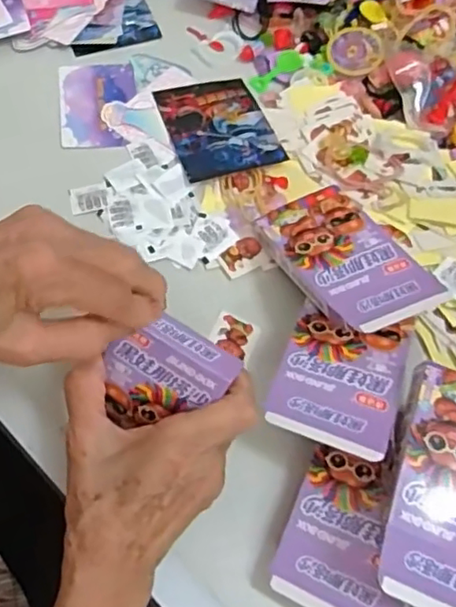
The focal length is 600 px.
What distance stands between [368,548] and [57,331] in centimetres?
20.3

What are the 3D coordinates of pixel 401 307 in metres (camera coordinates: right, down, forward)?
(0.095, 0.000, 0.373)

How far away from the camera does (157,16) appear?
0.526 m

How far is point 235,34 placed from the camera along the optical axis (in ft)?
1.738

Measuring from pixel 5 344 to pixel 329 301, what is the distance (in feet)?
0.656

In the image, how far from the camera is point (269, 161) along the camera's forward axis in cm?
46.9

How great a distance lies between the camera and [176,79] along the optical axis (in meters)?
0.501

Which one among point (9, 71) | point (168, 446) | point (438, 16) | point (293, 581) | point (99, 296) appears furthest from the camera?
point (438, 16)

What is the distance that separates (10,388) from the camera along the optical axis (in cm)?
37.0

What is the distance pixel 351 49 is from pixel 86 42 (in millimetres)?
226

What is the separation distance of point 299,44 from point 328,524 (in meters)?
0.384

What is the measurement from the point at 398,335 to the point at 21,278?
235 mm

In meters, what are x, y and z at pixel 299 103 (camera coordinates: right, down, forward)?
(0.054, -0.164, 0.500)

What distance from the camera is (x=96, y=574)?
11.67 inches

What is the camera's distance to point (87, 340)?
286 mm

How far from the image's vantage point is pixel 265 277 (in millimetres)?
437

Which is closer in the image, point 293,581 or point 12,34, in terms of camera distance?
point 293,581

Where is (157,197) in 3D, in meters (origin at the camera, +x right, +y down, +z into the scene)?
(-0.055, -0.080, 0.444)

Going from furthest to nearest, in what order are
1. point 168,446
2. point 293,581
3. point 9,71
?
1. point 9,71
2. point 293,581
3. point 168,446

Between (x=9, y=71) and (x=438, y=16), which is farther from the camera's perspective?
(x=438, y=16)

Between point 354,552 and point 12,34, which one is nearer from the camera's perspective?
point 354,552

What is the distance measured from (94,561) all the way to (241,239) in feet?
0.784

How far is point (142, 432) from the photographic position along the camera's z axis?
1.025ft
